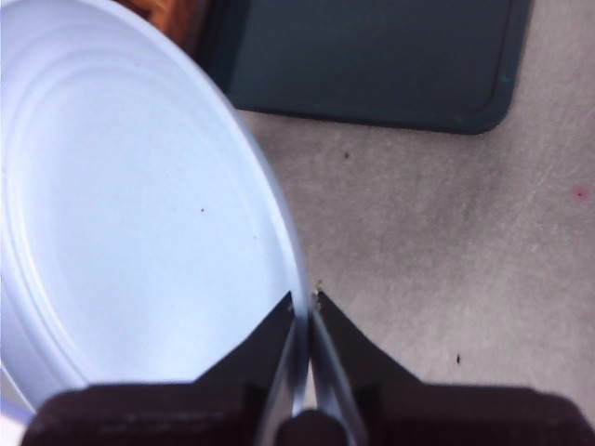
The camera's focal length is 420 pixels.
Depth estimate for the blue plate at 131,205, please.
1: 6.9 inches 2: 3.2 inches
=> 1: 6.9 inches
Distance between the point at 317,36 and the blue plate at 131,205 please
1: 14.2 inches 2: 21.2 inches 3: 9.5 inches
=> 3: 9.5 inches
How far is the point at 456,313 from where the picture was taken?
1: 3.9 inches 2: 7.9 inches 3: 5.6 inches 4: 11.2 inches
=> 4: 11.2 inches
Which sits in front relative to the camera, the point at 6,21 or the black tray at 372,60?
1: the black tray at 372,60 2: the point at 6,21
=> 2: the point at 6,21
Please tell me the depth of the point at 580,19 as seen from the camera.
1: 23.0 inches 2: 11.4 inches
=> 2: 11.4 inches
